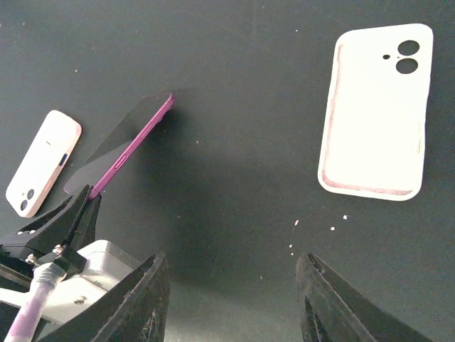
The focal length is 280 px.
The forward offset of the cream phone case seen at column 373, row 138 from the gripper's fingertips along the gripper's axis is 6 in.
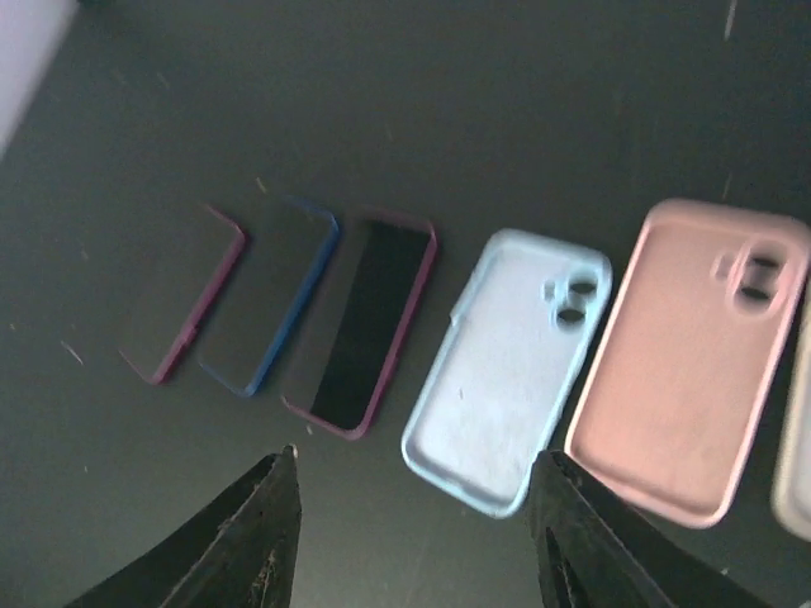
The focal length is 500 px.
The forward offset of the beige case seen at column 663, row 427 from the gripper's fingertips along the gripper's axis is 5 in.
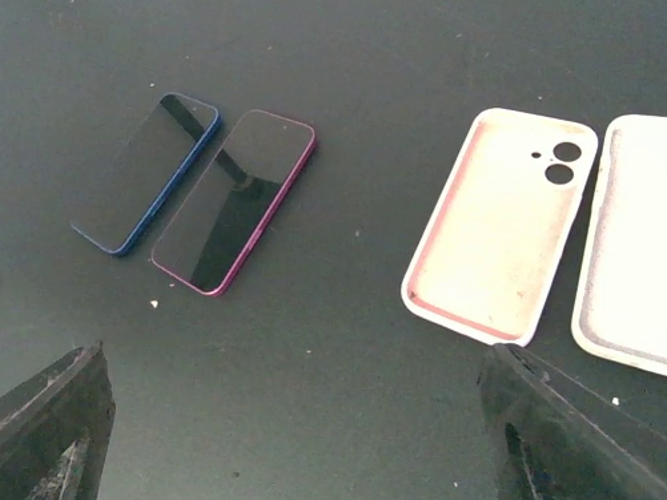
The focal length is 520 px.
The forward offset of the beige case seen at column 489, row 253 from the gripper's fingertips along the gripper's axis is 8 in.
